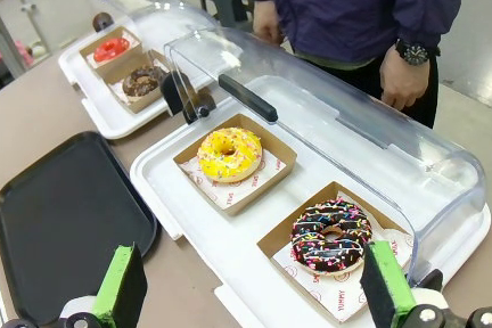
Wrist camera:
Does a 5 cm opening suffice to grasp the sprinkled donut at 338,216 across its width? Reply YES or NO.
Answer: NO
Give me the depth of the sprinkled donut at 338,216.
Answer: 46.7 cm
How far is the shallow square brown cardboard holder at 270,141 from where the picture was taken?
Answer: 60.9 cm
what depth is the black tray at
Answer: 60.6 cm
